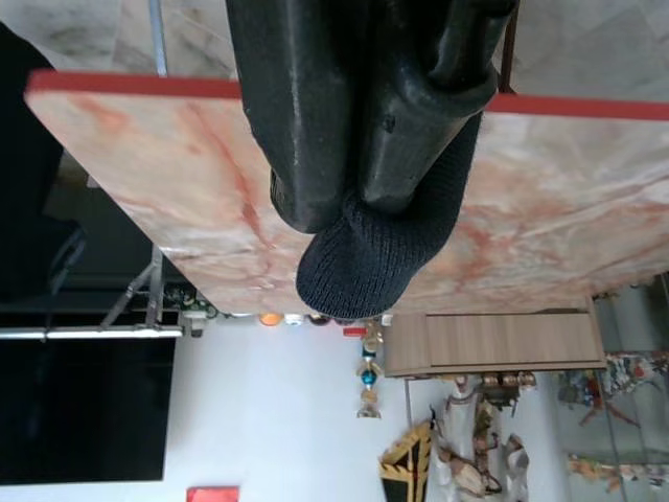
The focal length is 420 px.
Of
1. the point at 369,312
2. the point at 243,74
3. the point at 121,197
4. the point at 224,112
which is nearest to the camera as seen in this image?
the point at 243,74

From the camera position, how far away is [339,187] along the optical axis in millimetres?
76

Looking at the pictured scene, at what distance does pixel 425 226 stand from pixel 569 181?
315mm

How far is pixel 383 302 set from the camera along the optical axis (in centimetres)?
9.7

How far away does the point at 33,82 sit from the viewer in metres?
0.236

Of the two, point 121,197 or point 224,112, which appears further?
point 121,197

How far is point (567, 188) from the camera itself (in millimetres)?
351

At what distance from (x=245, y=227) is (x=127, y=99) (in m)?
0.202

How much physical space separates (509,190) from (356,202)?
0.314 m

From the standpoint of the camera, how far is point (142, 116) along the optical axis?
0.252 metres

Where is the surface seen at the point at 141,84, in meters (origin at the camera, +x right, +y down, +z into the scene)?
(-0.113, -0.103, 0.243)

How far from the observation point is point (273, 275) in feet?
2.057

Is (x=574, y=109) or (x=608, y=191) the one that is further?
(x=608, y=191)

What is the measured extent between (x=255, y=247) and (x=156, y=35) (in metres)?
0.711

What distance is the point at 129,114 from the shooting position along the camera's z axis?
0.822 feet

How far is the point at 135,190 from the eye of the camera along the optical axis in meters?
0.345

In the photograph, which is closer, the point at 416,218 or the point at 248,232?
the point at 416,218

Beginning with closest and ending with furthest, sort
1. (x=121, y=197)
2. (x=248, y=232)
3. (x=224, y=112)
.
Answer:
1. (x=224, y=112)
2. (x=121, y=197)
3. (x=248, y=232)

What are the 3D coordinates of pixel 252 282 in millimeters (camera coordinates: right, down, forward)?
(-131, 38, 671)

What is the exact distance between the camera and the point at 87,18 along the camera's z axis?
3.576 ft

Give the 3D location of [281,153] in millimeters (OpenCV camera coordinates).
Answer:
(-9, -17, 68)

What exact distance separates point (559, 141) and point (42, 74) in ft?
1.072

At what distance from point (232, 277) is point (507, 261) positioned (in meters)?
0.396
